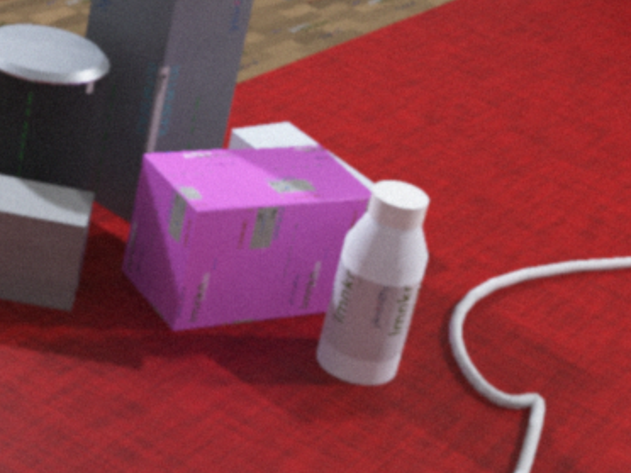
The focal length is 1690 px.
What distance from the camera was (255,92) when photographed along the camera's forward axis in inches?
49.36

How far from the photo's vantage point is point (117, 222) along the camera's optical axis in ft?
3.375

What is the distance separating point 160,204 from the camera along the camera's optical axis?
3.059 ft

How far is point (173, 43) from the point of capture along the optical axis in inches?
38.53

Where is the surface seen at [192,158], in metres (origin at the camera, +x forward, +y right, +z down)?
(0.952, -0.069, -0.044)

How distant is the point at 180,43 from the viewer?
98.4 centimetres

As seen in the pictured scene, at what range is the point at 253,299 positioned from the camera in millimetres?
950

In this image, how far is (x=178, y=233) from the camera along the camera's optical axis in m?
0.917

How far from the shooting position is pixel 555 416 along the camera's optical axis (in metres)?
0.939

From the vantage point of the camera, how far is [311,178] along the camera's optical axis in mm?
962
